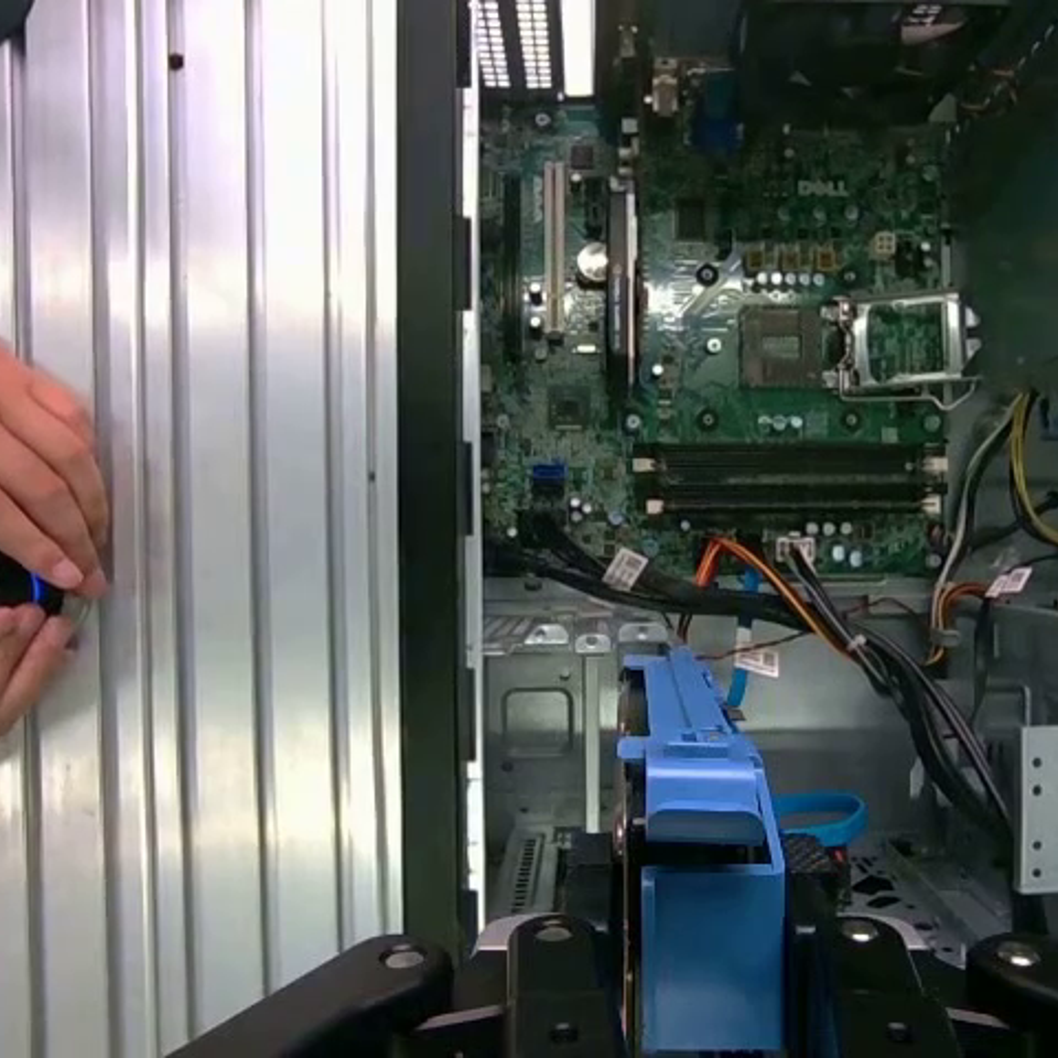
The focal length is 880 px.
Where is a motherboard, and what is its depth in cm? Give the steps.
Pixel: (686, 281)
Edges: (707, 532), (718, 123)
Size in pixels = sqrt((718 - 707)^2 + (532 - 123)^2) = 409 px
True size ≈ 20.9 cm
Distance from the camera = focal length * true size / size in pixels = 880 * 20.9 / 409 = 45.0 cm
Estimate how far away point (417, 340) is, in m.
0.29
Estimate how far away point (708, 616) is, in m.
0.40
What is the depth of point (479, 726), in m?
0.30
